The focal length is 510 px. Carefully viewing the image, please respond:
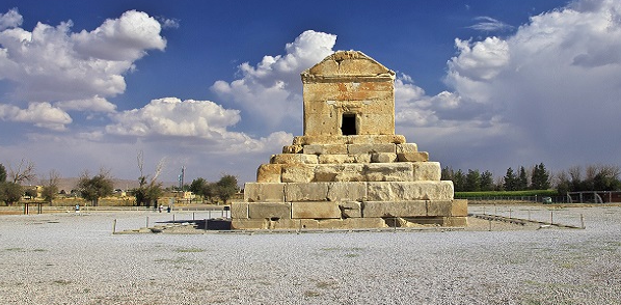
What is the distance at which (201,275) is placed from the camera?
7209 mm

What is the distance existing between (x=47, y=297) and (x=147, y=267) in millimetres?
2177

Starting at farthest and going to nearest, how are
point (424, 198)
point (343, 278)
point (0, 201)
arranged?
point (0, 201)
point (424, 198)
point (343, 278)

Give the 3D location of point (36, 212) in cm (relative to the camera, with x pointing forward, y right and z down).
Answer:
(3708, -1893, 411)

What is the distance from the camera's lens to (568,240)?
1075 centimetres

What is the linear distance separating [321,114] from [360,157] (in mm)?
2672

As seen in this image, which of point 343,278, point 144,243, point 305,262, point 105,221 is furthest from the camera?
point 105,221

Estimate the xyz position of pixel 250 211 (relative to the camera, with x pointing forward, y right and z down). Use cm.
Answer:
(1518, -173, 171)

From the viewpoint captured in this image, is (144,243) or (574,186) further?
(574,186)

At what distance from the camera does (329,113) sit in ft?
60.6

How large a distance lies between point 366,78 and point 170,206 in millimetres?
23796

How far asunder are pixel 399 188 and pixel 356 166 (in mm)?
1586

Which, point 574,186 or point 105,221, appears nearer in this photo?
point 105,221

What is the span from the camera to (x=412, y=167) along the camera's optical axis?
15.7 metres

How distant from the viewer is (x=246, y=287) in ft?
20.6

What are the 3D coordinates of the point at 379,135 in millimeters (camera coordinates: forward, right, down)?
(17774, 2425, -602)

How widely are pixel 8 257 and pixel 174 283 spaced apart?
4777 millimetres

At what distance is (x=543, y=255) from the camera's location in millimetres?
8337

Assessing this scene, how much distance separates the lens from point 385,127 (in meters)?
18.3

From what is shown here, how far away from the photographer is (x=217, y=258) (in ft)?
29.1

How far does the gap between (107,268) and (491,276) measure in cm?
563

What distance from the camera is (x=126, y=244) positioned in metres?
11.8

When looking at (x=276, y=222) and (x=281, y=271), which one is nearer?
(x=281, y=271)
